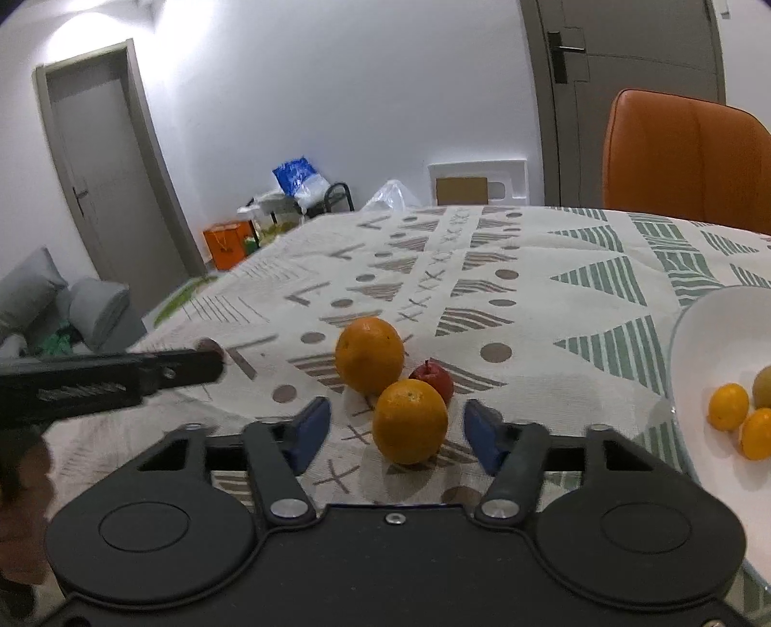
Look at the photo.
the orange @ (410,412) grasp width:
3.3 centimetres
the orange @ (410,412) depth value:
15.2 centimetres
